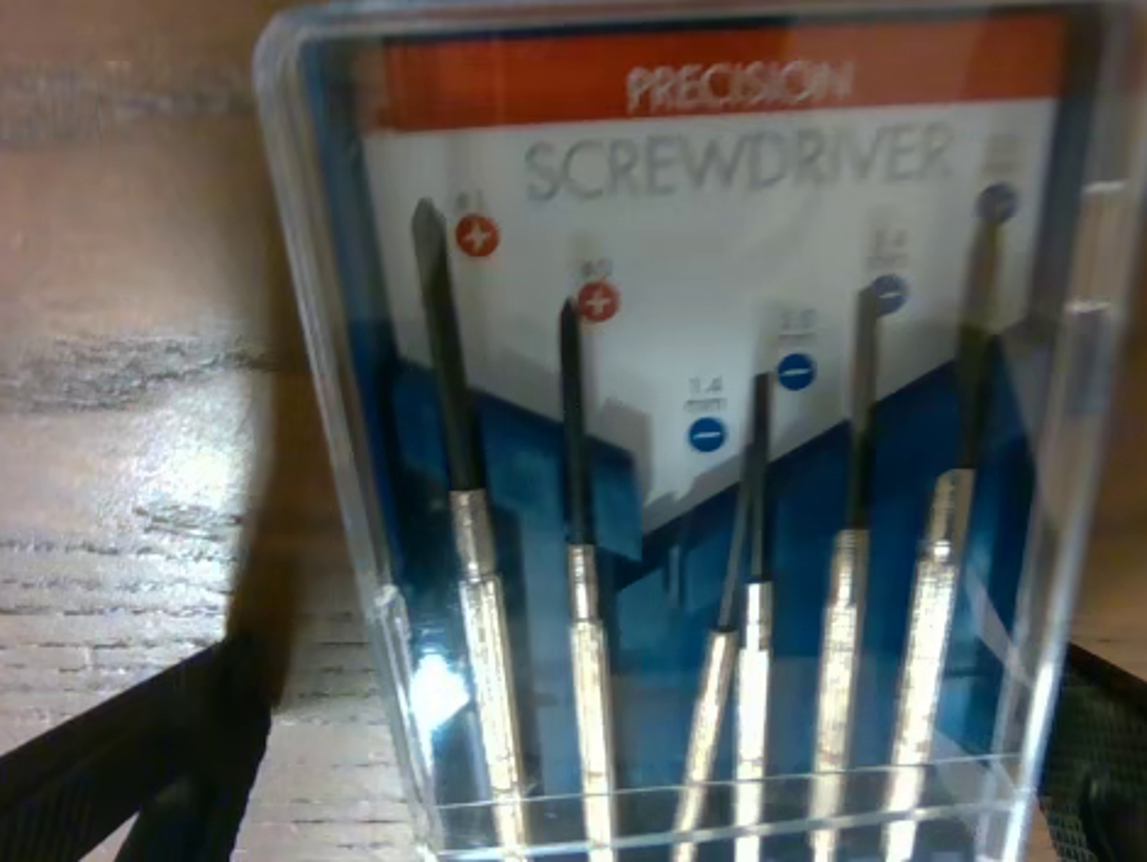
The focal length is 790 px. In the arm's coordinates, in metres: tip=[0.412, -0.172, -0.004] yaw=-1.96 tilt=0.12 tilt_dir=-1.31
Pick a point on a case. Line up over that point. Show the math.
Case: pixel (708, 225)
Spot straight below the gripper: (633, 710)
Offset right in the picture ≈ 0.007 m
Offset up in the picture ≈ 0.057 m
Picture right, in the arm's axes = (cos(yaw), sin(yaw)) = (cos(-1.96), sin(-1.96)) = (-0.379, -0.925)
Picture up, in the arm's axes = (-sin(yaw), cos(yaw)) = (0.925, -0.379)
Move = offset right × picture right + offset up × picture up = 0.007 × (-0.379, -0.925) + 0.057 × (0.925, -0.379) = (0.050, -0.028) m
New position = tip + move = (0.412, -0.172) + (0.050, -0.028) = (0.462, -0.200) m
Distance to move = √(0.050² + (-0.028)²) = 0.057 m
Lined up before moving (within 0.02 m)? 0.057 ≥ 0.02, so no
